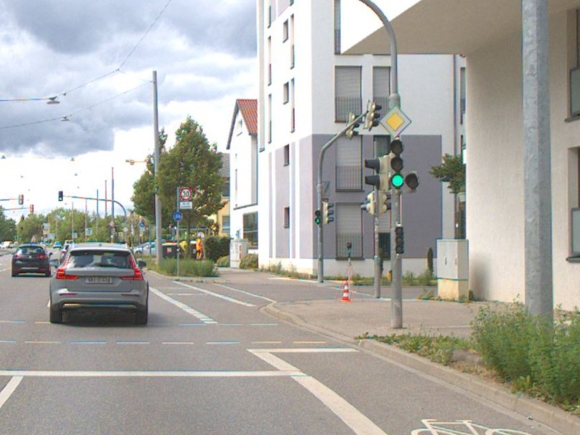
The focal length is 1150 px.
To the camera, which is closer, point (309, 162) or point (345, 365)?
point (345, 365)

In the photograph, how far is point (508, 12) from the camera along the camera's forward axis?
2605 centimetres

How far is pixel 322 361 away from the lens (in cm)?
1566

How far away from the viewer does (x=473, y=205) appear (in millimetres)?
31435

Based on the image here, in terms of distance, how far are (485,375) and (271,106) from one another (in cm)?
4840

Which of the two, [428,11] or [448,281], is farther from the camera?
[448,281]

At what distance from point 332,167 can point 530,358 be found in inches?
1565

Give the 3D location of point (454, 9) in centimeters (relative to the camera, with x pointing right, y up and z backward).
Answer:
(352, 428, -2566)

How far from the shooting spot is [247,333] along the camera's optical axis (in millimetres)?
20436

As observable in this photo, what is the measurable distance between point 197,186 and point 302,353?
130 feet

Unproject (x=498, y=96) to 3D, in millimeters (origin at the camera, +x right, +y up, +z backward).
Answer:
(5183, 2898, -29798)

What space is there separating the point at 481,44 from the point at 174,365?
17481 millimetres

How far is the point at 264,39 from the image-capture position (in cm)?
6327

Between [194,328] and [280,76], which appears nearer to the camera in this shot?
[194,328]

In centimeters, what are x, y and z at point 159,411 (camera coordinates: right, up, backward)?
(-123, -174, -1076)

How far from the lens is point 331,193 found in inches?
1891

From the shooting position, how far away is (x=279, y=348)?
17.5 metres

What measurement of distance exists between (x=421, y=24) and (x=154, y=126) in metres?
41.8

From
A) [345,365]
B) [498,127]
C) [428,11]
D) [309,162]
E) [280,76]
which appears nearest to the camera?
[345,365]

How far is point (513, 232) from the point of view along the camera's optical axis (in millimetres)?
28894

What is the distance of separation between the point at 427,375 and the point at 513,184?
50.5ft

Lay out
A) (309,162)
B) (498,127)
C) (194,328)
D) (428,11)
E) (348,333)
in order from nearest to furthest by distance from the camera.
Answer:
(348,333) → (194,328) → (428,11) → (498,127) → (309,162)

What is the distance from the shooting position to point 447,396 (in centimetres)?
1216
